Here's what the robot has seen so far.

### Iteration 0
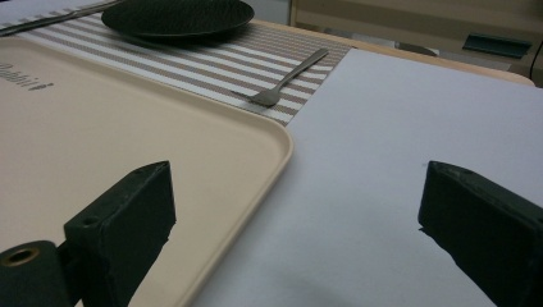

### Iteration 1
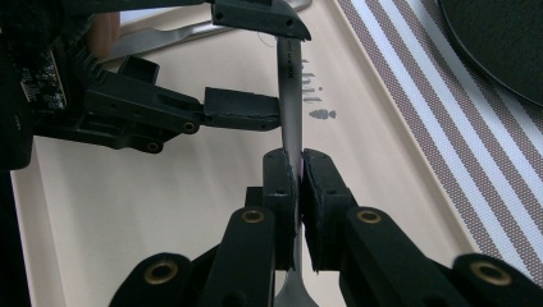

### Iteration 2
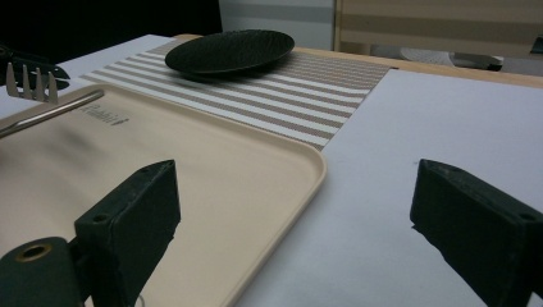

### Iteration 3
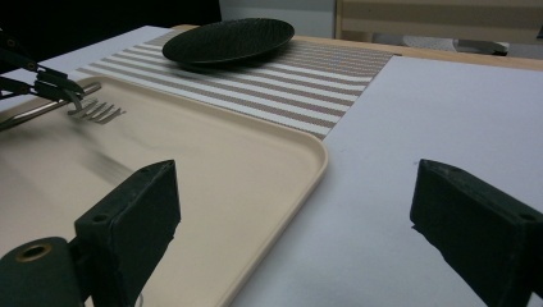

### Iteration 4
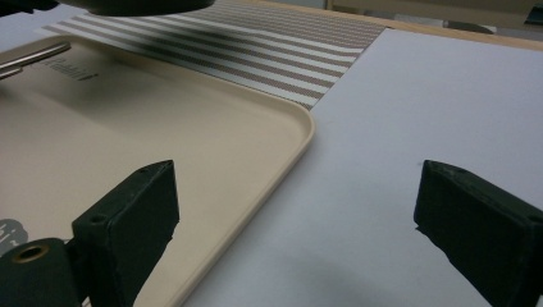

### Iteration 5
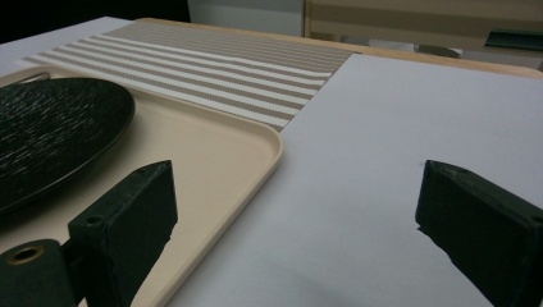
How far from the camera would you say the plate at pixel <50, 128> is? about 0.252 metres
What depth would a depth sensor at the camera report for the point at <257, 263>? about 0.153 metres
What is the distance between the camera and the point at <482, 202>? about 0.070 metres
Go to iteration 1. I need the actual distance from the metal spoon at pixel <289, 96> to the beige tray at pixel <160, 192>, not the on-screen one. about 0.127 metres
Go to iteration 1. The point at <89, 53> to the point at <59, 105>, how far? about 0.030 metres
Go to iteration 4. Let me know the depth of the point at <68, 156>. about 0.204 metres
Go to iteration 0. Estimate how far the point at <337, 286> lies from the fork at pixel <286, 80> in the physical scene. about 0.210 metres
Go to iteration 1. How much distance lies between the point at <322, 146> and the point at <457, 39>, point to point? about 0.127 metres
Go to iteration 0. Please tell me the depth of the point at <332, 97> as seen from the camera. about 0.276 metres
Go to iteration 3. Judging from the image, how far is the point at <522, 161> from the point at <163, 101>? about 0.343 metres
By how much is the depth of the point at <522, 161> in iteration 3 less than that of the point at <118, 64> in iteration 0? 0.105 metres
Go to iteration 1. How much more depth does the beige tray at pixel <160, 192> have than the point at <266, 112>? about 0.054 metres
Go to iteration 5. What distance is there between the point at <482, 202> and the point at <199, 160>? about 0.186 metres
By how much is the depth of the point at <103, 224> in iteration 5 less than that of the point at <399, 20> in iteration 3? 1.227 metres
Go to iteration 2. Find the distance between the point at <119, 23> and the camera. about 1.086 metres
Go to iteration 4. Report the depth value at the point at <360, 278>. about 0.134 metres
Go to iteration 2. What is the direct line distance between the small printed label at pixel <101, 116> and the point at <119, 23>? about 0.955 metres
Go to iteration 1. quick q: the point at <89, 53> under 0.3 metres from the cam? yep
